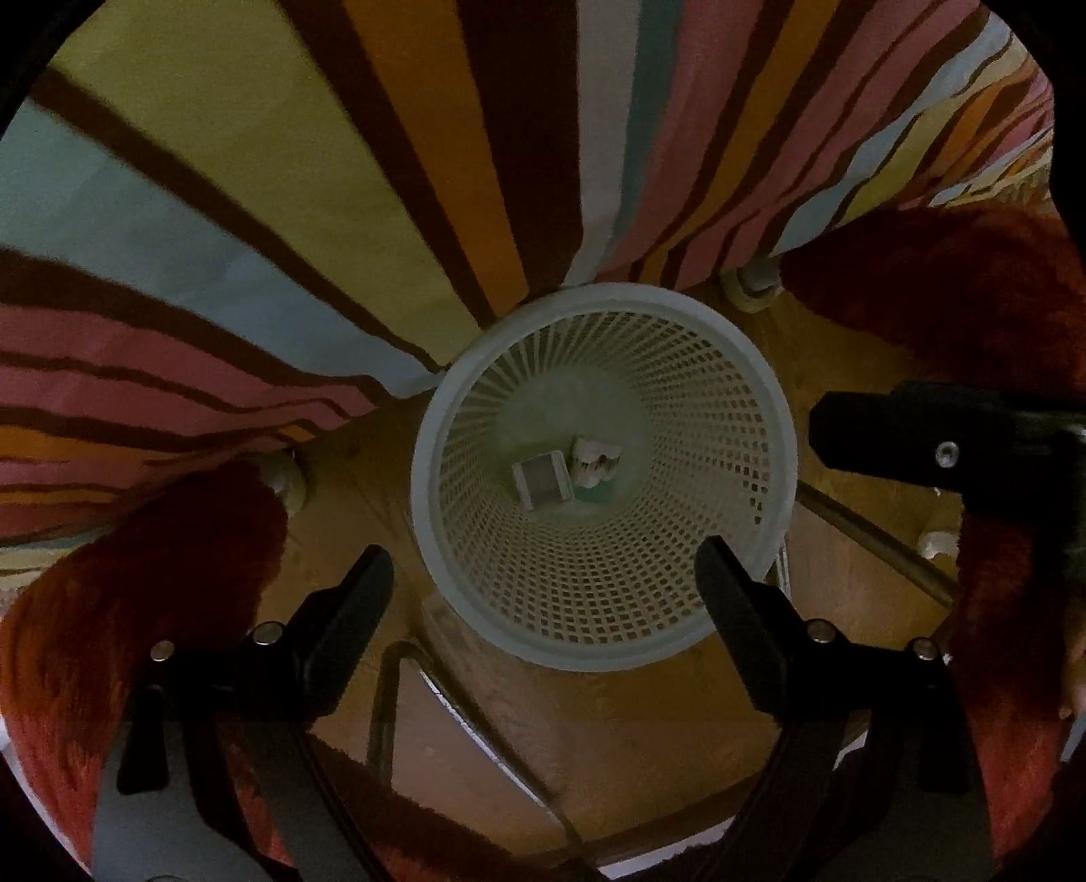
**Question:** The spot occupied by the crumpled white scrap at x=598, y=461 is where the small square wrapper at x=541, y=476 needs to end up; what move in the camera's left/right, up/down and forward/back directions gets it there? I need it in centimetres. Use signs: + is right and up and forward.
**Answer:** [6.1, 1.4, 2.4]

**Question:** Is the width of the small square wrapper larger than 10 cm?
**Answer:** nope

